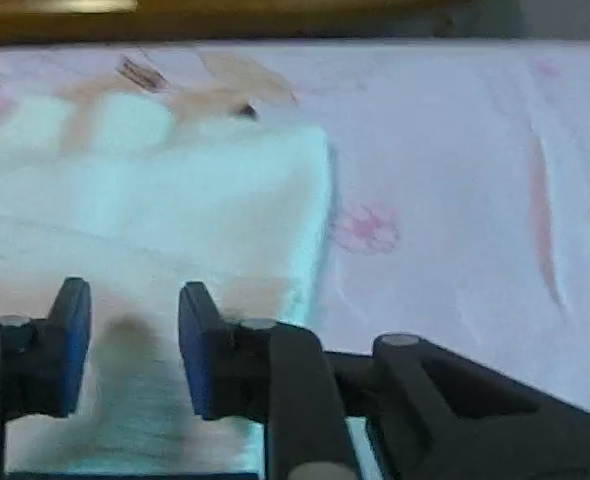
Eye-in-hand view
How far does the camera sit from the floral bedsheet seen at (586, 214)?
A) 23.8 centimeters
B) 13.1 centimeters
A
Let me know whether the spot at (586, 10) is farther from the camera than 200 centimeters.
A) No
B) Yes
A
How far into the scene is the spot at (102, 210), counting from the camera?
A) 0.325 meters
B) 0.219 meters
B
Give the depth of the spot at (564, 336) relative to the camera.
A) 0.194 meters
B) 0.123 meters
A
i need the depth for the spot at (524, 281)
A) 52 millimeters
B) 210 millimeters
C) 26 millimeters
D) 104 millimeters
B
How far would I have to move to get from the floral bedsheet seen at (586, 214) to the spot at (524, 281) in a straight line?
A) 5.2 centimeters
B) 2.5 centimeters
A
